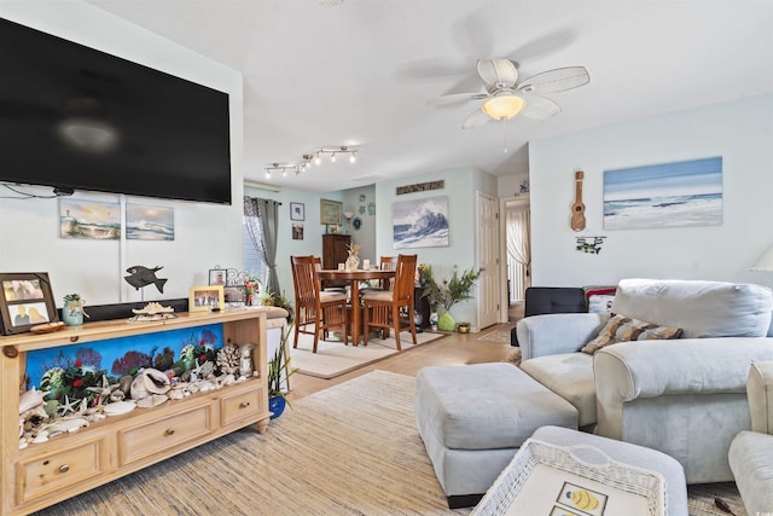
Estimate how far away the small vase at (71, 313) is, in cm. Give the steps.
Endpoints: (73, 301), (73, 326)
True size ≈ 11.2 cm
Size in pixels = 326 - 301 = 25 px
Focal length ≈ 350 px
Distance = focal length * true size / size in pixels = 350 * 11.2 / 25 = 156.8 cm
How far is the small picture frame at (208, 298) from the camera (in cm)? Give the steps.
Endpoints: (188, 298), (224, 298)
True size ≈ 20.4 cm
Size in pixels = 224 - 188 = 36 px
Distance = focal length * true size / size in pixels = 350 * 20.4 / 36 = 198.3 cm
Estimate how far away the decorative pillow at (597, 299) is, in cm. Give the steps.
Endpoints: (583, 289), (616, 289)
True size ≈ 27.1 cm
Size in pixels = 616 - 583 = 33 px
Distance = focal length * true size / size in pixels = 350 * 27.1 / 33 = 287.4 cm
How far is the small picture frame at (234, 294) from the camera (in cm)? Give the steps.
Endpoints: (224, 294), (247, 294)
True size ≈ 14.7 cm
Size in pixels = 247 - 224 = 23 px
Distance = focal length * true size / size in pixels = 350 * 14.7 / 23 = 223.7 cm
